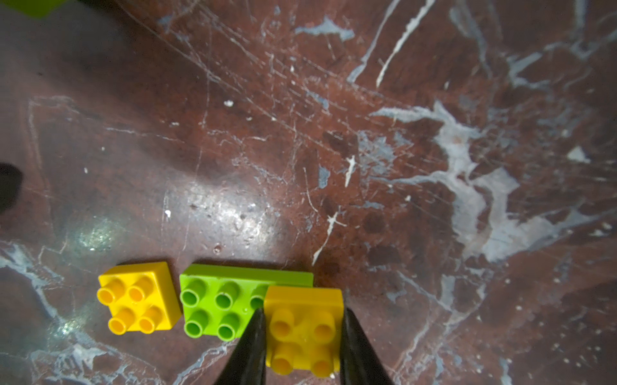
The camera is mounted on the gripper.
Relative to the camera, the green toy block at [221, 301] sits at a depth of 0.100 m.
